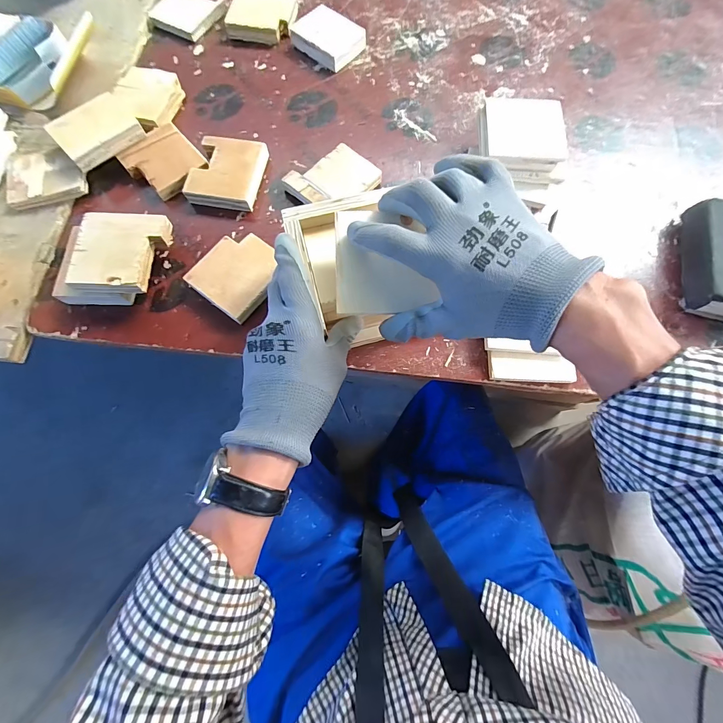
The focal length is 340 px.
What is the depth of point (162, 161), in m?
0.428
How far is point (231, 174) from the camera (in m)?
0.416
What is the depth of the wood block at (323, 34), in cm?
49.3
